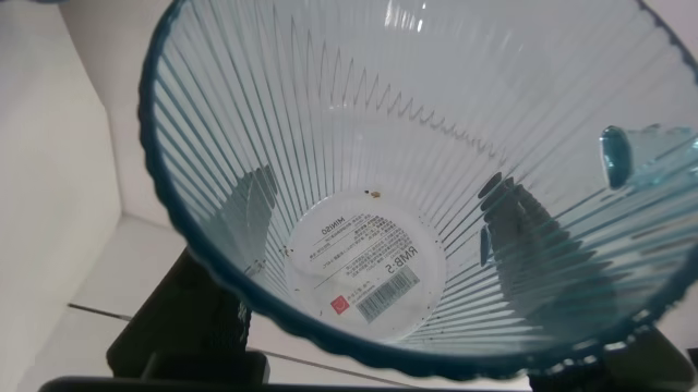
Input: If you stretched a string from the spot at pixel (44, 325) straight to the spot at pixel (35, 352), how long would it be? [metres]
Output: It comes to 0.035 metres.
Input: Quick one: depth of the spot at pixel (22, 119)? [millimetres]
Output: The camera is 249 millimetres from the spot at pixel (22, 119).
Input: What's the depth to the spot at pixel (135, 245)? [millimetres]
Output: Maybe 544 millimetres.
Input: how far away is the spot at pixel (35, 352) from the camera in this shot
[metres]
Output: Roughly 0.437 metres.
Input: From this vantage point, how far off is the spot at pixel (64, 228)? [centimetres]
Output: About 39.0 centimetres from the camera.
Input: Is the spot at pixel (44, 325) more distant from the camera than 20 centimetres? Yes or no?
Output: Yes.
